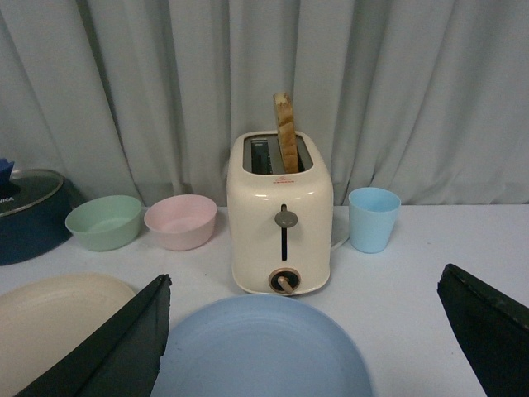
(1) Should a centred tool travel away from or towards the right side of the frame to grab the light blue cup?
Solution: towards
(2) From the camera's viewpoint, would 'go right of the light blue cup' be a good hint for finding the cream toaster?
Solution: no
